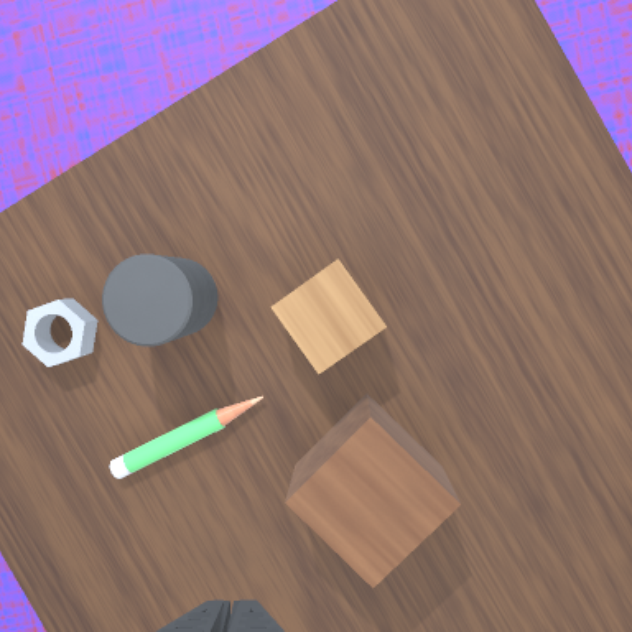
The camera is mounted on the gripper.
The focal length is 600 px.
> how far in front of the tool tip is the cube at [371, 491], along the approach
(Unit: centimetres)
About 11.3 centimetres
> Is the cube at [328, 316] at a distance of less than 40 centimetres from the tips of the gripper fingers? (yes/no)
Yes
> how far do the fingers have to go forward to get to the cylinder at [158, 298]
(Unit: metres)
About 0.116 metres
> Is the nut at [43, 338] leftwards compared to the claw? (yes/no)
Yes
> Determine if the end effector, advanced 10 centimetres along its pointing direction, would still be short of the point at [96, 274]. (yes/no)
Yes
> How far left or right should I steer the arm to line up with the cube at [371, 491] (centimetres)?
Right 5.0 centimetres
